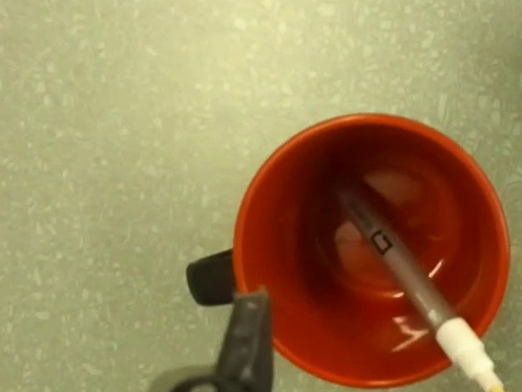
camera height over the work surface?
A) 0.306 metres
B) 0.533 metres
A) 0.306 metres
